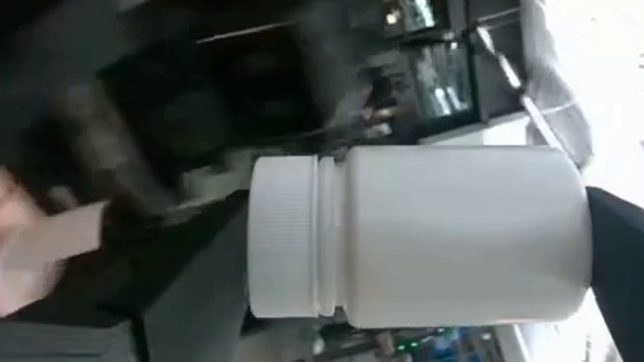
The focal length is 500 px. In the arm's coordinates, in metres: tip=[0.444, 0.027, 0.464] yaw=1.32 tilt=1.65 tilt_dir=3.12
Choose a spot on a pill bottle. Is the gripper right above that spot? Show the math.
Pill bottle: at (423, 239)
Where the gripper would land: (430, 216)
Offset right in the image ≈ 0.000 m
Offset up in the image ≈ -0.012 m
Image right, in the arm's axes = (cos(yaw), sin(yaw)) = (cos(1.32), sin(1.32)) = (0.248, 0.969)
Image up, in the arm's axes = (-sin(yaw), cos(yaw)) = (-0.969, 0.248)
Move = offset right × image right + offset up × image up = 0.000 × (0.248, 0.969) + (-0.012) × (-0.969, 0.248) = (0.012, -0.003) m
Goal = tip + move = (0.444, 0.027) + (0.012, -0.003) = (0.456, 0.024) m
Length of the move = √(0.012² + (-0.003)²) = 0.012 m
Lined up (within 0.02 m)? 0.012 < 0.02, so yes
